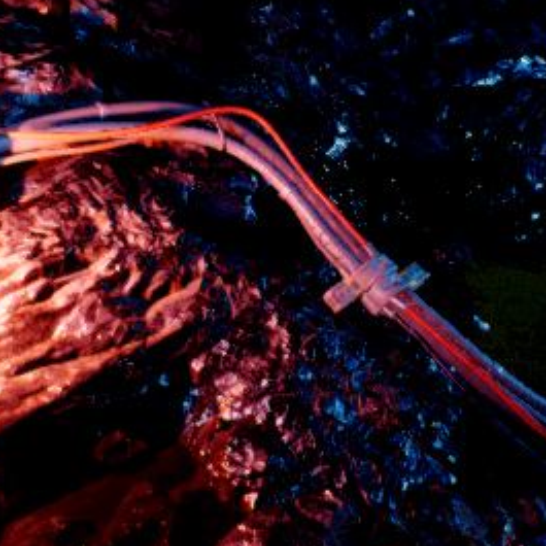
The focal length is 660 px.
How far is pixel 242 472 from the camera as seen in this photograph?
2409mm

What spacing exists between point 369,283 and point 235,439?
35.7 inches

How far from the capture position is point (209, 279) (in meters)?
2.80

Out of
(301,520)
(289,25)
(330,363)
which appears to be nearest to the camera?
(301,520)

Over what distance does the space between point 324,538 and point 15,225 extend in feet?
5.32

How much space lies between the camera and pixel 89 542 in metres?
2.23

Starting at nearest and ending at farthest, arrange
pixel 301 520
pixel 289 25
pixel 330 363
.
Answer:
pixel 301 520 → pixel 330 363 → pixel 289 25

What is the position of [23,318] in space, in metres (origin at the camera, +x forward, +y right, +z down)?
(2.52, -0.92, 0.15)

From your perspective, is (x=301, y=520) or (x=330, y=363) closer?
(x=301, y=520)

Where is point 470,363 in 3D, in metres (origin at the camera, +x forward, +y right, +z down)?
(2.73, 0.82, 0.36)

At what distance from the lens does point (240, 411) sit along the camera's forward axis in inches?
103

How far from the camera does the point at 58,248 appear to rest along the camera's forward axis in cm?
258

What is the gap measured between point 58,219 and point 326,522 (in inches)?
59.2

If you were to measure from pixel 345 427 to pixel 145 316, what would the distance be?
90cm

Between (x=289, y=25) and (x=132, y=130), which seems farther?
(x=289, y=25)

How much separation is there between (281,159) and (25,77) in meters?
1.23

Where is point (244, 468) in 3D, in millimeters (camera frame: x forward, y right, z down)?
(2415, -95, 667)

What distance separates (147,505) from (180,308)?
29.4 inches

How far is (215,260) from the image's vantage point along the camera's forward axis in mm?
2837

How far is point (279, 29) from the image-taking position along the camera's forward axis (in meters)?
3.71

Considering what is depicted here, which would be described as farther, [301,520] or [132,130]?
[132,130]

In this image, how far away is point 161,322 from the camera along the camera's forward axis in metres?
2.70

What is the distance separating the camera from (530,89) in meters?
4.32
